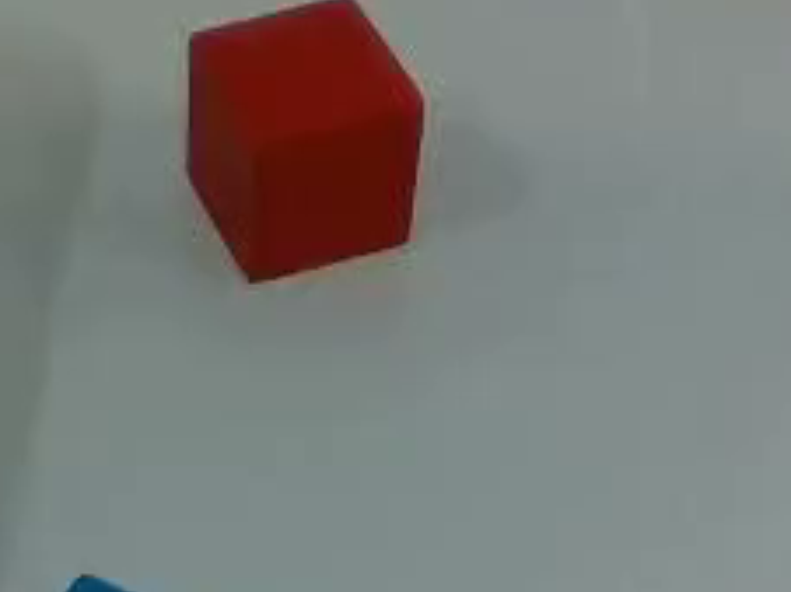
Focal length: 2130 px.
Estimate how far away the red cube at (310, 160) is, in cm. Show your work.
Actual size ≈ 6.6 cm
Edge pixels: (275, 16), (336, 261)
Apparent size = √((336 − 275)² + (261 − 16)²) = 252 px
Distance = focal length × actual size ÷ apparent size = 2130 × 6.6 ÷ 252 = 55.8 cm
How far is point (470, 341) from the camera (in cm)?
55.7
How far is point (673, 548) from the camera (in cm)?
51.0
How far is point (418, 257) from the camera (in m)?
0.578
